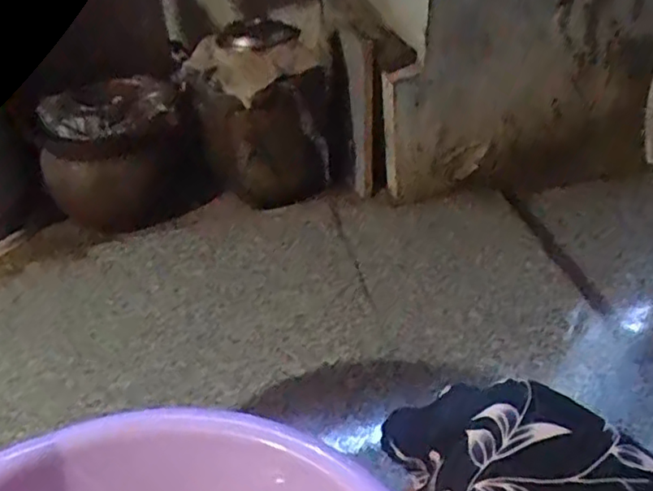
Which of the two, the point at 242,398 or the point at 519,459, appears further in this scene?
the point at 242,398

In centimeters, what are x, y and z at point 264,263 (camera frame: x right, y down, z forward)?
(-10.7, 3.1, 104.5)

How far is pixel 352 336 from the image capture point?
1001 mm

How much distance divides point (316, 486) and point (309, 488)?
1.1 cm

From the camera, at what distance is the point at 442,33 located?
96.8 centimetres

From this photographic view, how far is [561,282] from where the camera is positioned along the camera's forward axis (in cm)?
102.9

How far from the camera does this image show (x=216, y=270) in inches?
41.11

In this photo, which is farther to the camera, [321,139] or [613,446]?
[321,139]

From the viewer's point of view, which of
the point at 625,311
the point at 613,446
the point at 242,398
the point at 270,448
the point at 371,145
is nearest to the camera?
the point at 613,446

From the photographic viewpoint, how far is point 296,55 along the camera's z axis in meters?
1.043

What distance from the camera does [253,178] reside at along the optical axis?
1.147 metres

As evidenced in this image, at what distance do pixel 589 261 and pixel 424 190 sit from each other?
0.349 m

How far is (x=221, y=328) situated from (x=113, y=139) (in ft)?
1.410

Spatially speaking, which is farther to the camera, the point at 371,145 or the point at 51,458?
the point at 371,145

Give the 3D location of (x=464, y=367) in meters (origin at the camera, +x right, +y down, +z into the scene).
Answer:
(0.210, 0.184, 0.923)

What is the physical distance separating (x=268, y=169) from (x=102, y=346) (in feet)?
1.382

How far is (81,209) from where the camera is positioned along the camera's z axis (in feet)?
3.825

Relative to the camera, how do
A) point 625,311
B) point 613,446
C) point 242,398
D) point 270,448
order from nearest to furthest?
1. point 613,446
2. point 270,448
3. point 242,398
4. point 625,311

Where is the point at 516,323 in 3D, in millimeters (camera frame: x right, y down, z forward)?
(314, 128, 1005)

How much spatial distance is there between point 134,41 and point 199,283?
1.775 ft

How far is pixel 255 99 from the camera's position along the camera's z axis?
1002 millimetres

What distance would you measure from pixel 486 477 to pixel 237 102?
82.2 cm

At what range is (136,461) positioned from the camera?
0.629m
